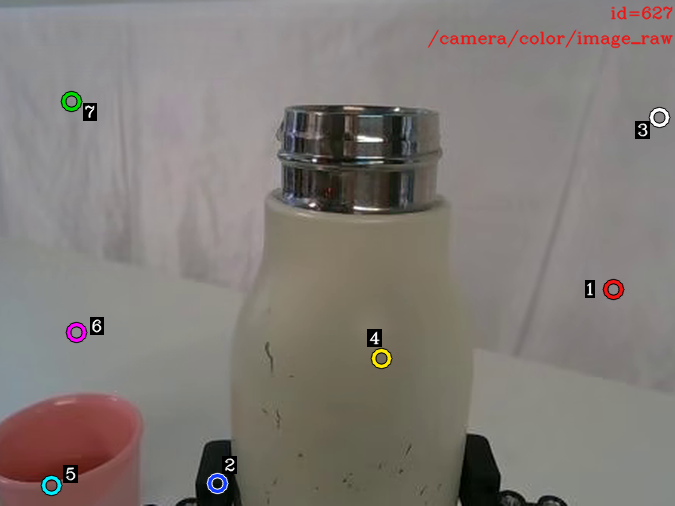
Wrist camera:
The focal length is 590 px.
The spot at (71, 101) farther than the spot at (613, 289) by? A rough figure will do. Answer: 254mm
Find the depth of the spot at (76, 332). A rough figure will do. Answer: 538mm
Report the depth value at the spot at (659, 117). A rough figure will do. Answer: 477mm
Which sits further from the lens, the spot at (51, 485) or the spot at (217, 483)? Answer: The spot at (51, 485)
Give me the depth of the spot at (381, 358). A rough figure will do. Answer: 136mm
